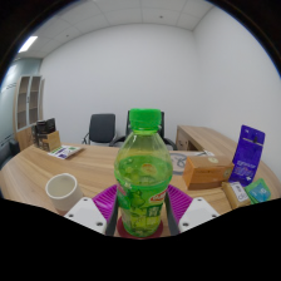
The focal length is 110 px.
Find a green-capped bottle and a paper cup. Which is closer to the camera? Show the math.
Green-capped bottle: pixel (142, 176), depth ≈ 8.4 cm
Paper cup: pixel (62, 188), depth ≈ 17.1 cm
Depths: 8.4 < 17.1
Answer: green-capped bottle
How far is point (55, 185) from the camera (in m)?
0.157
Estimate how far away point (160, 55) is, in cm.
127.0
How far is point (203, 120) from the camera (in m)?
1.371
